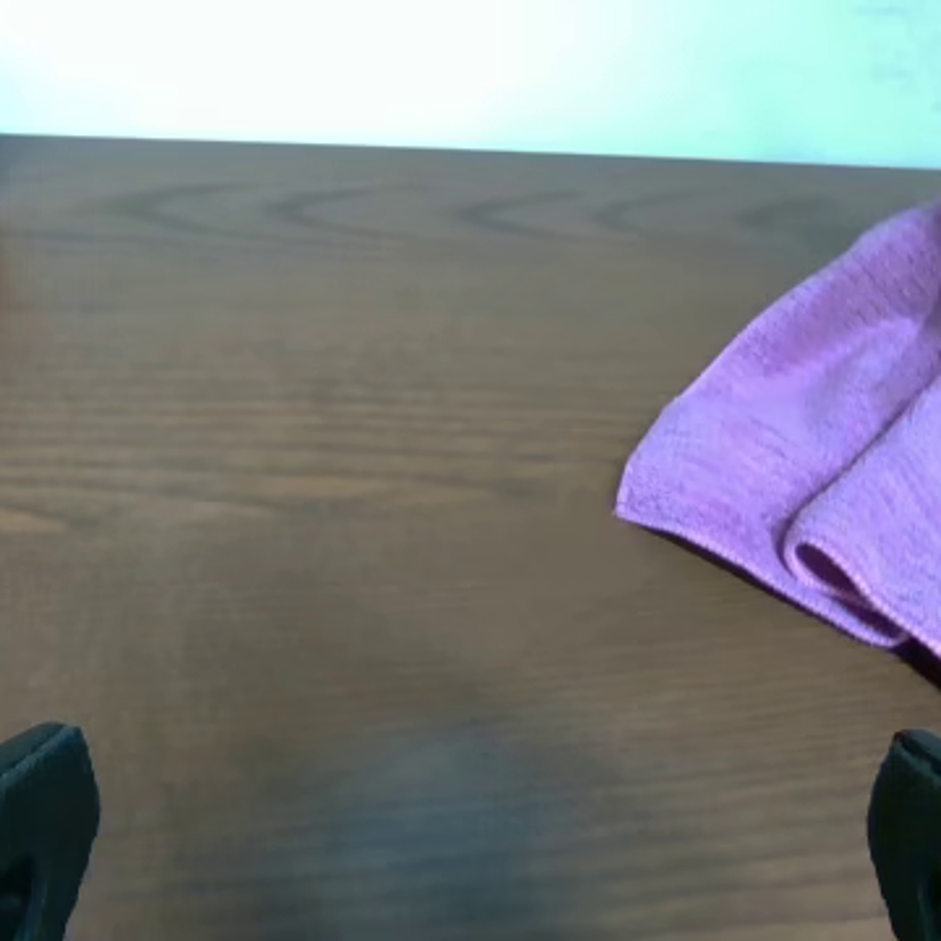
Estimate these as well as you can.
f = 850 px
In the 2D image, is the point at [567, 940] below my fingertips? yep
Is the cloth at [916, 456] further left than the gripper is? nope
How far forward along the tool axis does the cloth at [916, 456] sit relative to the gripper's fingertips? approx. 248mm
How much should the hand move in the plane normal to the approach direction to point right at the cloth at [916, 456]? right: 183mm, then down: 76mm
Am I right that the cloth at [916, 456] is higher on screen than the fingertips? yep
